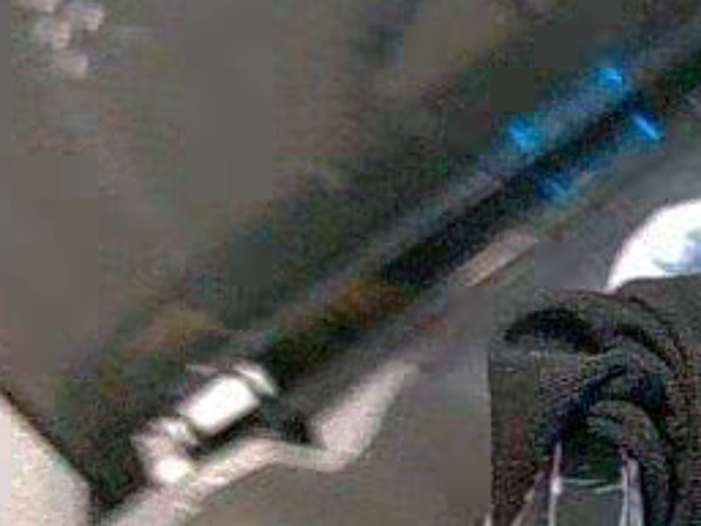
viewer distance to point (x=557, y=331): 105 mm
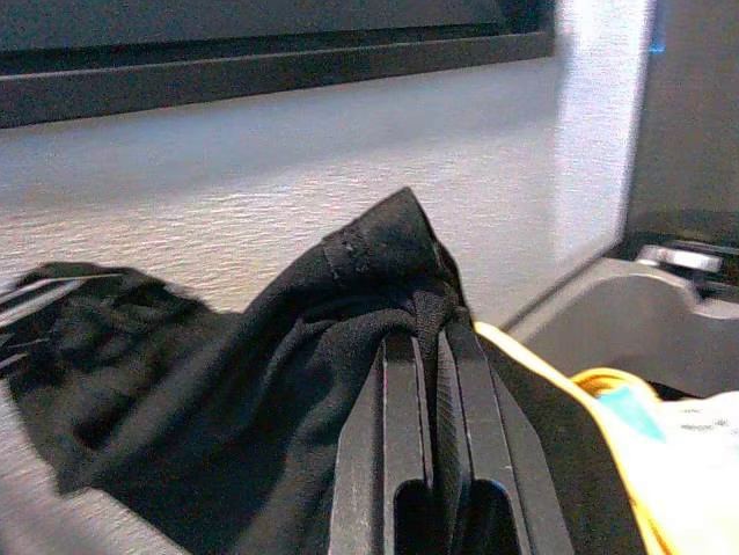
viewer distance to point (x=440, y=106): 414 mm
